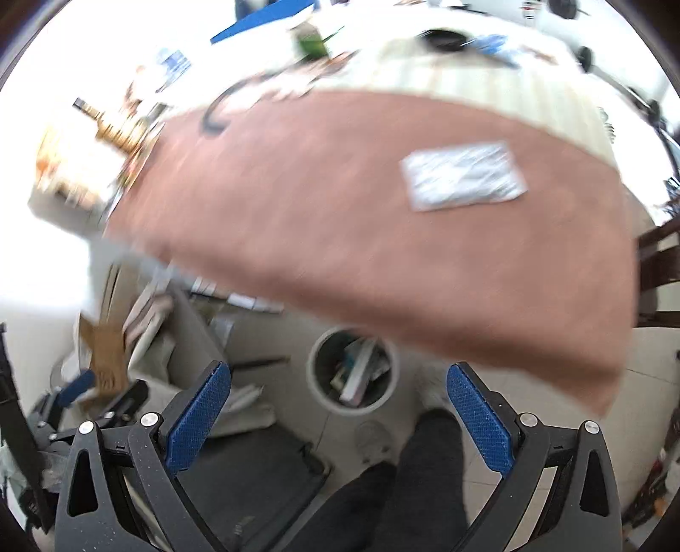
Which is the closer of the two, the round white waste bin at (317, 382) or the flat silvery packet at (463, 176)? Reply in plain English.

In this photo, of the round white waste bin at (317, 382) and the flat silvery packet at (463, 176), the one closer to the camera is the flat silvery packet.

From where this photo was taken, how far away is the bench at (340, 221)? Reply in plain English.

Along the camera's viewing axis, the bench at (340, 221) is 270 millimetres out.

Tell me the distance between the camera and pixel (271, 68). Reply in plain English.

In this image, the depth of pixel (271, 68) is roughly 374 millimetres.

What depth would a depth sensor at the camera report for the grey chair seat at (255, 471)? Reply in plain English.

By my estimate, the grey chair seat at (255, 471) is 649 millimetres from the camera.

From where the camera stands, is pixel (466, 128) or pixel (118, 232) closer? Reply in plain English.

Of pixel (466, 128) and pixel (118, 232), the camera is closer to pixel (466, 128).

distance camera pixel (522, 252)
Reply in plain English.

The z-distance from the camera to pixel (522, 252) is 215 millimetres.

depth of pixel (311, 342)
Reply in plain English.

The distance between the lens and pixel (311, 342) is 1020 millimetres.

